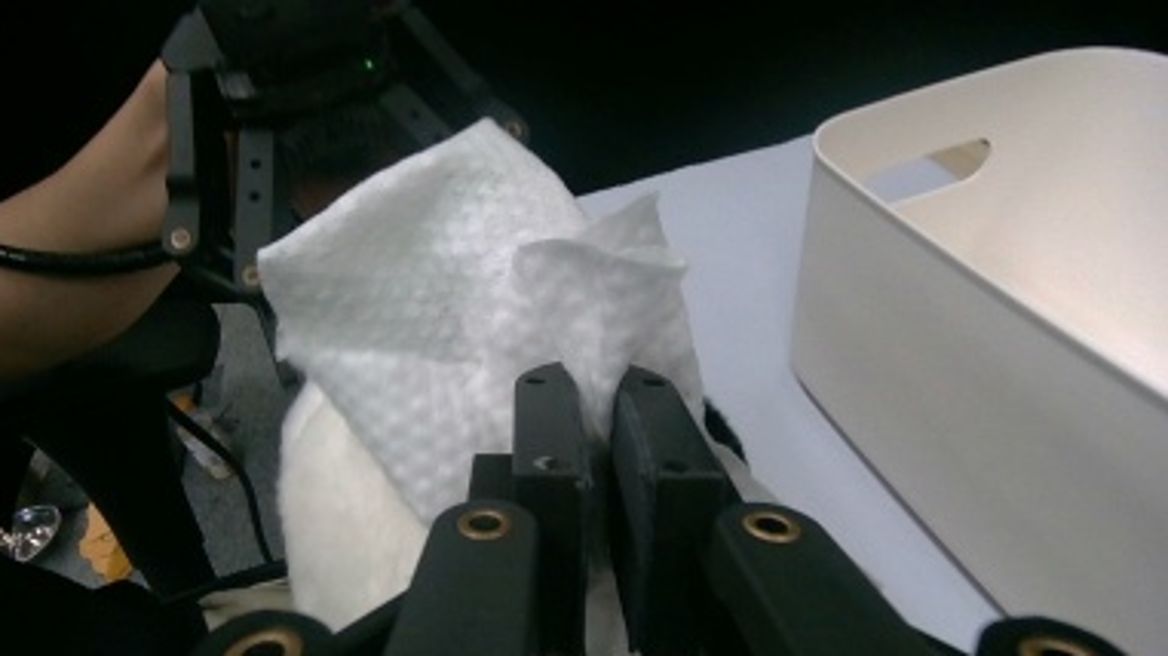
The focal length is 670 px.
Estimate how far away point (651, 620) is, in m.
0.077
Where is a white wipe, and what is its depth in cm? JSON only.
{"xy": [470, 335], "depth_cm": 11.7}
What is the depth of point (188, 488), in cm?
130.8
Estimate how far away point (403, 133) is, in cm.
19.2
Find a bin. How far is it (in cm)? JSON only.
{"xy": [1007, 323], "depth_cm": 22.2}
